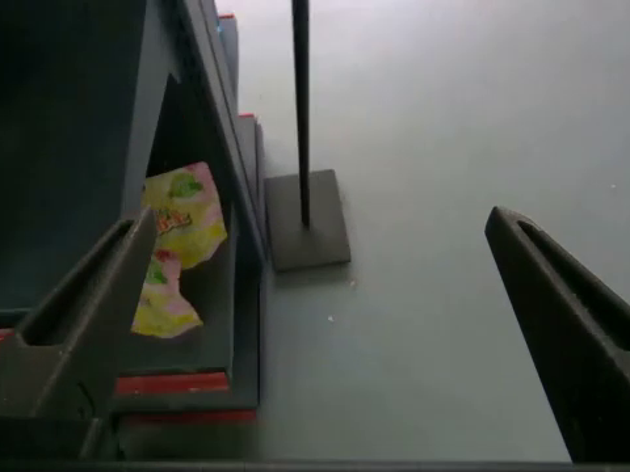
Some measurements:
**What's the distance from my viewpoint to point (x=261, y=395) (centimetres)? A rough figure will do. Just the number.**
112

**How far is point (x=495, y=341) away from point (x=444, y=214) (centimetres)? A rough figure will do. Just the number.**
38

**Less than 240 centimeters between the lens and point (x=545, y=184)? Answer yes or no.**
yes

